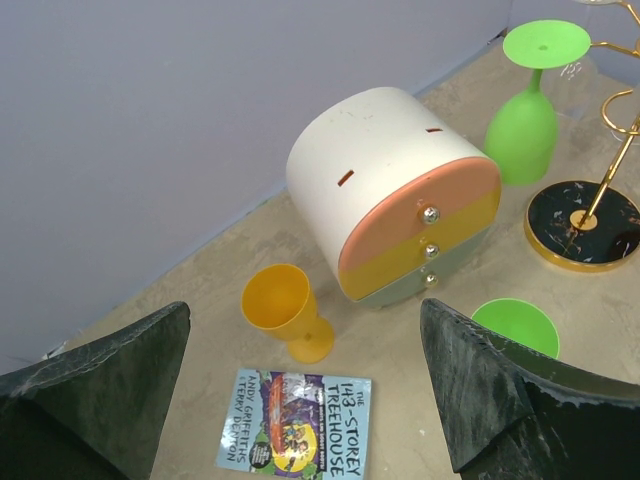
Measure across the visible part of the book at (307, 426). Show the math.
True size ≈ 19.4 cm
Opposite edges: (226, 420), (367, 431)
Size in the image = √((367 − 226)² + (431 − 420)²) = 141 px
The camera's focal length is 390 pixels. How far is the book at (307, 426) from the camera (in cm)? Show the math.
Depth = focal length × true size / size in the image = 390 × 19.4 / 141 = 53.7 cm
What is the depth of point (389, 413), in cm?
51.6
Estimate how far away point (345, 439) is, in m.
0.491
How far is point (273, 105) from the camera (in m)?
0.656
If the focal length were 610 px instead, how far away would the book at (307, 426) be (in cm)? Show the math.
Depth = focal length × true size / size in the image = 610 × 19.4 / 141 = 83.9 cm
